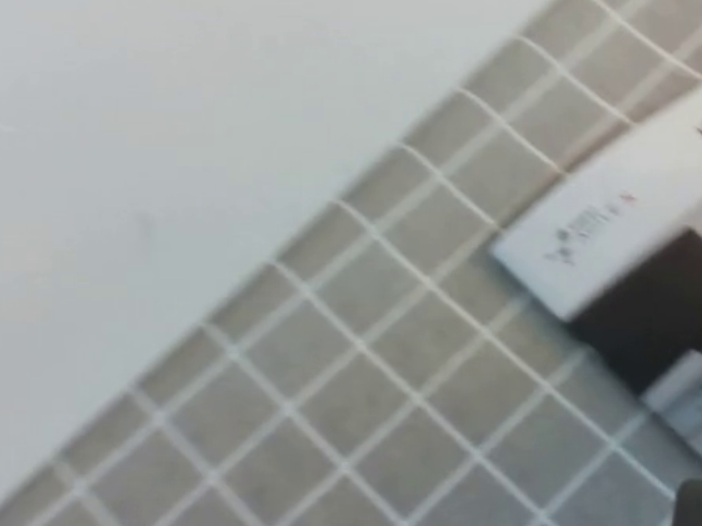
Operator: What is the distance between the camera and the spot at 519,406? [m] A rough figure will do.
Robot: 0.50 meters
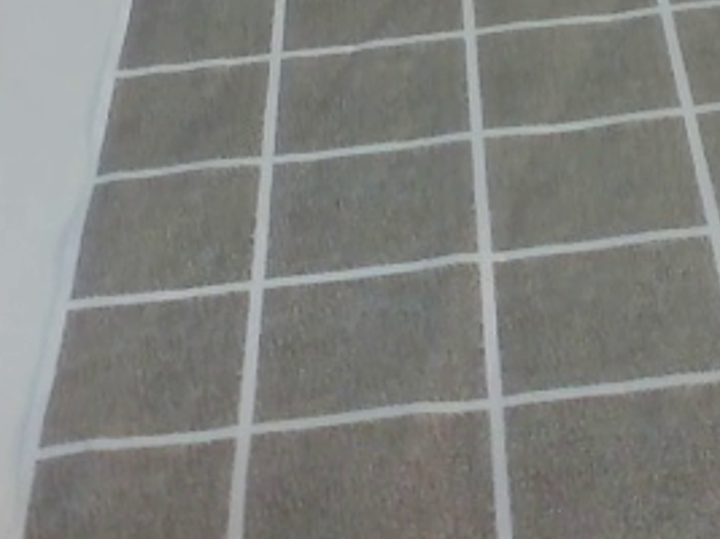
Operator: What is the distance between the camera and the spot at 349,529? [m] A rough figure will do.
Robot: 0.31 meters
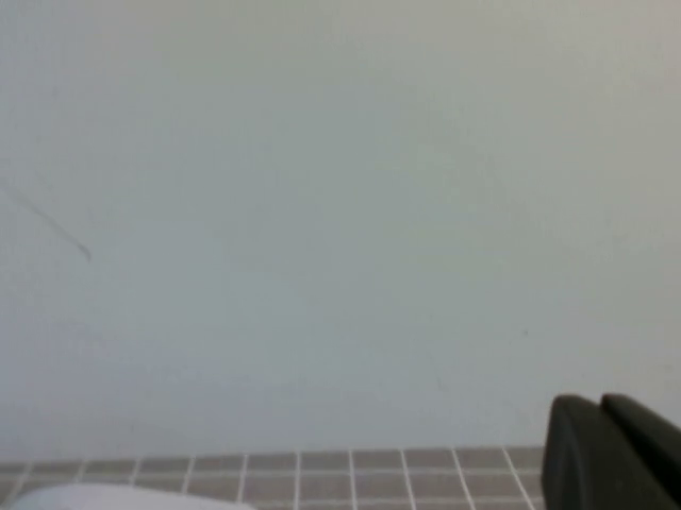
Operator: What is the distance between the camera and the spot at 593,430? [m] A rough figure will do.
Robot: 0.10 meters
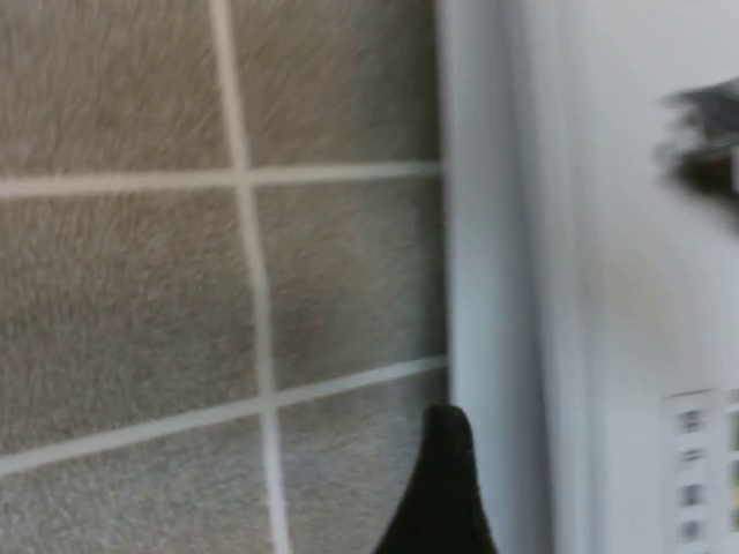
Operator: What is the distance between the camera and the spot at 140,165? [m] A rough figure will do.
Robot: 0.12 meters
